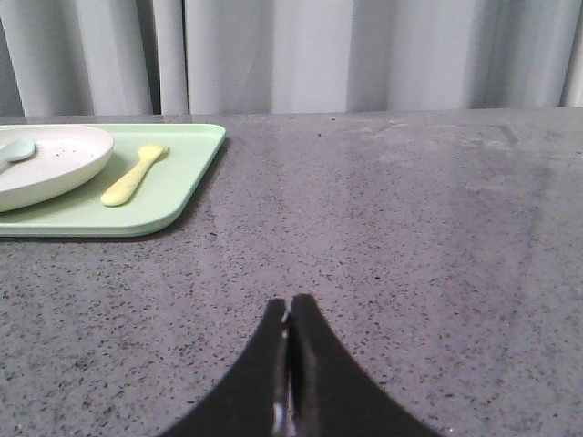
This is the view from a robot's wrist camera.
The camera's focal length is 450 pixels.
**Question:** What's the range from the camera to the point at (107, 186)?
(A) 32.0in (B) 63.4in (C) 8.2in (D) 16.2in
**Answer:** D

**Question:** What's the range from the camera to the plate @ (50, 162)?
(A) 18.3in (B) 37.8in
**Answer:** A

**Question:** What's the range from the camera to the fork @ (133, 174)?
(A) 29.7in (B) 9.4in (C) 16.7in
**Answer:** C

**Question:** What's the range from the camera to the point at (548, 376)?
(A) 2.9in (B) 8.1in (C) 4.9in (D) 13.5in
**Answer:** B

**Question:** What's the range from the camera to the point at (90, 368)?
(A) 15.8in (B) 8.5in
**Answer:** B

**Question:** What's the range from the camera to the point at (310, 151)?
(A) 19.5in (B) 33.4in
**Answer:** A

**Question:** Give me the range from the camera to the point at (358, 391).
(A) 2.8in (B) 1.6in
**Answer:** A

